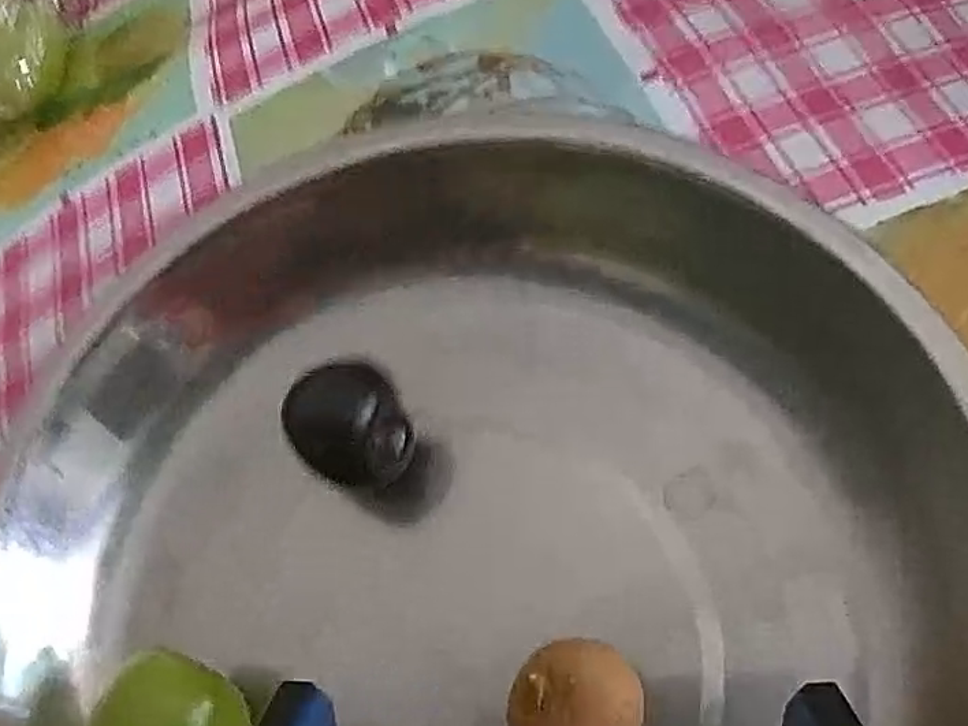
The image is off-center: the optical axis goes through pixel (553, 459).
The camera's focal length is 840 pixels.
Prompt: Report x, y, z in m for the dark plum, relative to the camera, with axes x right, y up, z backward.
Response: (-0.040, 0.013, -0.164)

